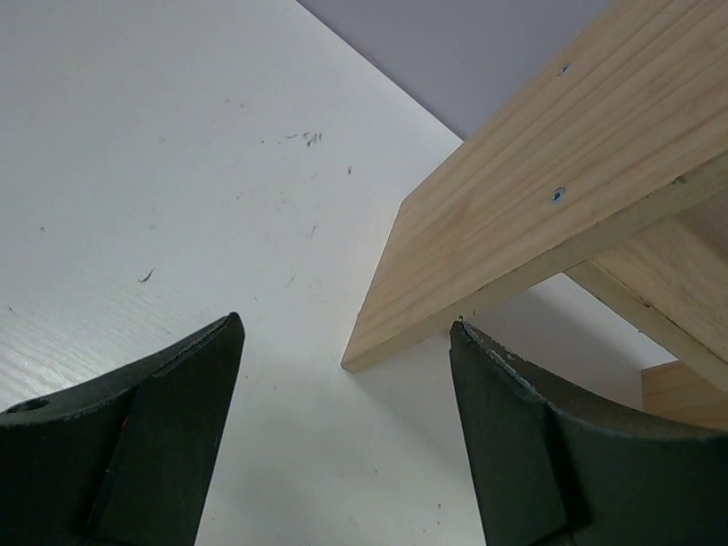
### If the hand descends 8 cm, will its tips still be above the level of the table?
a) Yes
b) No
a)

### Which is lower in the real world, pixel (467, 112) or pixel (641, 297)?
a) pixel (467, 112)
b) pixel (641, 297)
a)

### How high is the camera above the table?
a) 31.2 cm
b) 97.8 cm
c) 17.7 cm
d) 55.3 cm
a)

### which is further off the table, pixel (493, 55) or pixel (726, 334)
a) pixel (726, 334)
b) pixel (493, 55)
a)

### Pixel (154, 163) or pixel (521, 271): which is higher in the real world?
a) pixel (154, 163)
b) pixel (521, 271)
b)

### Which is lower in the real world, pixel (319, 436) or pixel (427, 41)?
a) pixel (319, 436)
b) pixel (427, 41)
a)

